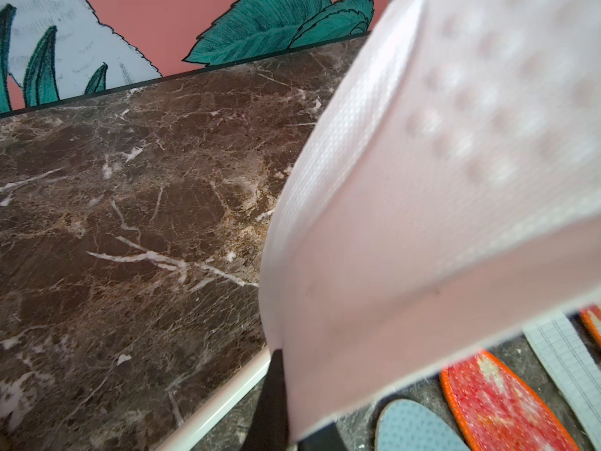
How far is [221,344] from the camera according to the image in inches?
7.60

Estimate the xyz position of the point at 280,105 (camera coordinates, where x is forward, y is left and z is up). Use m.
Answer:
(0.313, 0.025, 0.141)

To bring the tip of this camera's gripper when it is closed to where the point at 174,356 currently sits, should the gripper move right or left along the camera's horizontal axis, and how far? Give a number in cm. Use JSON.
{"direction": "left", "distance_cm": 8.9}

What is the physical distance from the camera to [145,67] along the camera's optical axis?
0.31 metres

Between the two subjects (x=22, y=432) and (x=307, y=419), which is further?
(x=22, y=432)

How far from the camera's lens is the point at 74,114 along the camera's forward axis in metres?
0.25

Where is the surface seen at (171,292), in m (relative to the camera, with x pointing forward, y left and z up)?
(0.201, 0.104, -0.051)

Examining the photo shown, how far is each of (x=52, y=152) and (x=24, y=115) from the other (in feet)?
0.18

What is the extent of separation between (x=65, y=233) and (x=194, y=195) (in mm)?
105

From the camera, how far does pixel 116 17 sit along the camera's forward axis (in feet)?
0.84

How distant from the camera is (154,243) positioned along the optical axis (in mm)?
215

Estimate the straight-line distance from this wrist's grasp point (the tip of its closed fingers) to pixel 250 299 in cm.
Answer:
12.1

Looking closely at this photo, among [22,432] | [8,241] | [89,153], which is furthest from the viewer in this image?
[89,153]

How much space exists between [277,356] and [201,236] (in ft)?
0.54

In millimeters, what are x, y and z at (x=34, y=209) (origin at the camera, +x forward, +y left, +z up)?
(206, 227, 13)

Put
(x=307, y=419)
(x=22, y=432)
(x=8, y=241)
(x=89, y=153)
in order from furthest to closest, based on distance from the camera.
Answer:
(x=89, y=153) → (x=8, y=241) → (x=22, y=432) → (x=307, y=419)

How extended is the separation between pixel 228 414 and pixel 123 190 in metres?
0.20

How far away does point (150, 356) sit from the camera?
18.1cm

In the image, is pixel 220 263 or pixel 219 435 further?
pixel 220 263

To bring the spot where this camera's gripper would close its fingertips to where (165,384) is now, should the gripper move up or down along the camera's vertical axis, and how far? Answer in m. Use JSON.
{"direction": "down", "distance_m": 0.056}

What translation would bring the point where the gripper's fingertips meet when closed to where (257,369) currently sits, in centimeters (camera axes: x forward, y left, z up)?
(7.3, 2.5, -4.1)

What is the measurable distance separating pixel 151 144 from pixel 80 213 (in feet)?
0.29

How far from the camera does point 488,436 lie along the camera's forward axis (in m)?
0.20

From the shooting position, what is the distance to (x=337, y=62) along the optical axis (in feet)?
1.22

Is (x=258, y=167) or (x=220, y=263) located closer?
(x=220, y=263)

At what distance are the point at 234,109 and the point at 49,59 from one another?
0.19 metres

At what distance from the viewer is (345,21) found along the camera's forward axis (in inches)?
16.71
